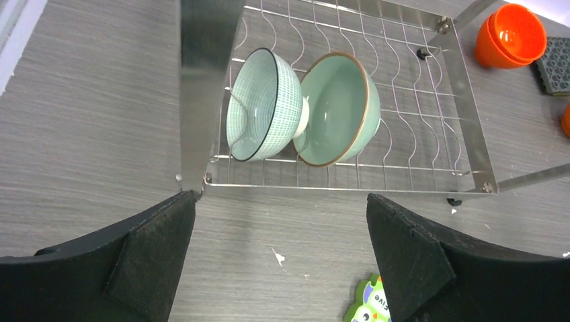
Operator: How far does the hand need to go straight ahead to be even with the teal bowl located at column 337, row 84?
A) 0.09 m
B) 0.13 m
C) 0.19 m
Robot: C)
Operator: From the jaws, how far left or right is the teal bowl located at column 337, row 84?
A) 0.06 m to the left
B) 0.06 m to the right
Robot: B)
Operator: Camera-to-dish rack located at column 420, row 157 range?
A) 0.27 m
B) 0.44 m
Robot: B)
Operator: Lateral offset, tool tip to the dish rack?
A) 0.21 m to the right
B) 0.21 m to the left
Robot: A)
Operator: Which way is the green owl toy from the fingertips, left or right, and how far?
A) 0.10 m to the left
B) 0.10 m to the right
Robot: B)
